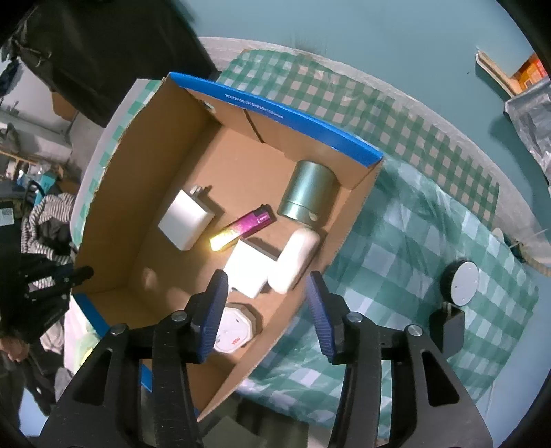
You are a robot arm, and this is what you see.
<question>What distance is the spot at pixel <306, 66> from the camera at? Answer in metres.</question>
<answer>0.592 m</answer>
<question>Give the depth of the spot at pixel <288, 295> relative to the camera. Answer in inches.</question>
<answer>9.1 in</answer>
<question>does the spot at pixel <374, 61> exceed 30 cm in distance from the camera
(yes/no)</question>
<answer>yes</answer>
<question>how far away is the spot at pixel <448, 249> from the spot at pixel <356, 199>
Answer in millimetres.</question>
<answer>179 mm</answer>
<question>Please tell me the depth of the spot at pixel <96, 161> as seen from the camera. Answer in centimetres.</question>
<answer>32.9 cm</answer>
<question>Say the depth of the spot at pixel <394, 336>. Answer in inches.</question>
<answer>2.6 in</answer>
